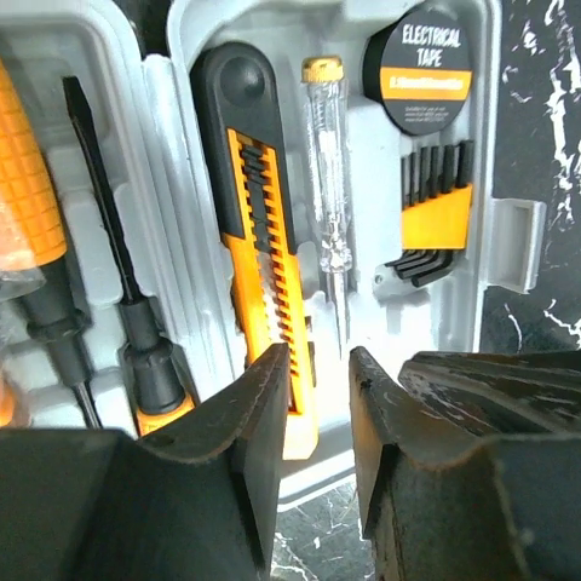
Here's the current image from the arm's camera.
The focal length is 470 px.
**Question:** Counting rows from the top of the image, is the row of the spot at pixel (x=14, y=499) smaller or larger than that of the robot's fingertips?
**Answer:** Larger

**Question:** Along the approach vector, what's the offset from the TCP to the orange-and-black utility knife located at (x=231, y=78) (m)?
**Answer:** 0.055 metres

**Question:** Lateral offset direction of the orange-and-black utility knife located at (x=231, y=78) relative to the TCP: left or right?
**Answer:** Left

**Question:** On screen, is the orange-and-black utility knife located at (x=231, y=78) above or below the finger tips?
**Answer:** Above

